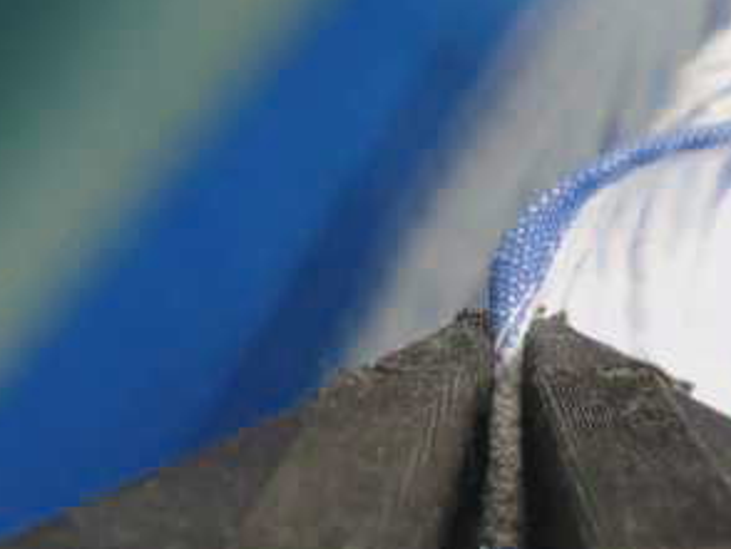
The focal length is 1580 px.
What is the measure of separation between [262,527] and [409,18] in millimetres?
387

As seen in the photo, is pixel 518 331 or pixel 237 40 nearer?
pixel 518 331

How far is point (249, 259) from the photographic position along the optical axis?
0.42 metres

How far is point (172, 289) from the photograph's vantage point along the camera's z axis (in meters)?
0.41

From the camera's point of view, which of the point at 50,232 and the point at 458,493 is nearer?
the point at 458,493

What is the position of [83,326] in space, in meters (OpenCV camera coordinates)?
(-0.071, 0.013, 0.407)

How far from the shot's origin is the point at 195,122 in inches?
17.80

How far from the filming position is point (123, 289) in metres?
0.41

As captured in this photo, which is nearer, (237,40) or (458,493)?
(458,493)

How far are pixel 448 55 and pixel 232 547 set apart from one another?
374 millimetres

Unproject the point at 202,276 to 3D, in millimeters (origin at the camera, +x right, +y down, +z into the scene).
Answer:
(-42, 1, 415)

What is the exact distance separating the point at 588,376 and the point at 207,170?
1.033 ft

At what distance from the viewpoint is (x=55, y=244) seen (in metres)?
0.42

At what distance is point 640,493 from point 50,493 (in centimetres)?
28.4

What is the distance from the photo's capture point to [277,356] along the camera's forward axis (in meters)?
0.39

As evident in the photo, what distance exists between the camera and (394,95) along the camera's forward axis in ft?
1.49

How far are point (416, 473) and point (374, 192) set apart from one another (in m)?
0.32

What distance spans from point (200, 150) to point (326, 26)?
6.0 centimetres

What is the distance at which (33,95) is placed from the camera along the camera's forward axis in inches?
17.42

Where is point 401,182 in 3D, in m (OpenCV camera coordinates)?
(0.010, -0.025, 0.428)

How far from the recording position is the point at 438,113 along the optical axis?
445mm
